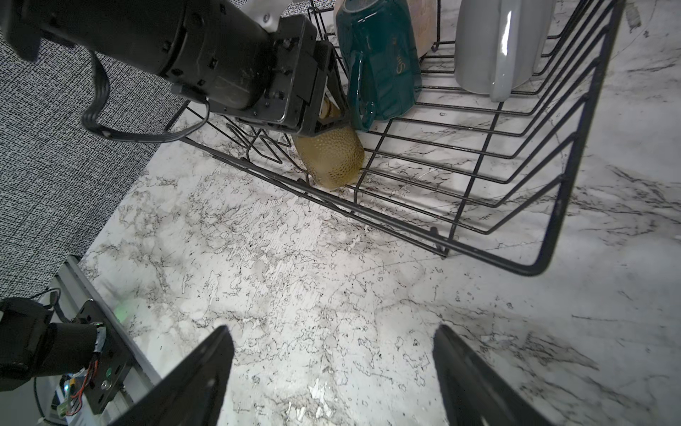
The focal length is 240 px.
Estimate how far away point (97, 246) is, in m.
0.525
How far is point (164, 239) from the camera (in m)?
0.433
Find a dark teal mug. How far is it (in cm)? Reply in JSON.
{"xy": [374, 31], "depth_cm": 22.7}
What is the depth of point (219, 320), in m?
0.309
